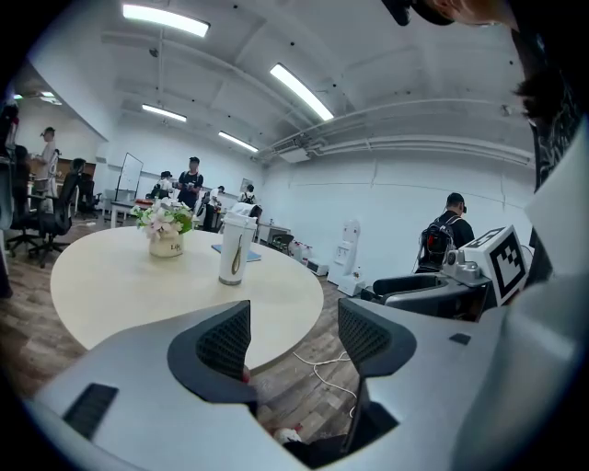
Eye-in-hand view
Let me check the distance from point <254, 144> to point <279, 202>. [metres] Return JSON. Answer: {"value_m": 2.28}
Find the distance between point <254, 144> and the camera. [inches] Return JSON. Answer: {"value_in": 169}
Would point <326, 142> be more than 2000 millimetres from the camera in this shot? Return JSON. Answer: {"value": true}
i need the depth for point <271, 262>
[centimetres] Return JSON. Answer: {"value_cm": 67}
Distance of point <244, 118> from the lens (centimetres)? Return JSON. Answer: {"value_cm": 312}
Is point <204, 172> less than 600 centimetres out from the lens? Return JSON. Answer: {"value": true}
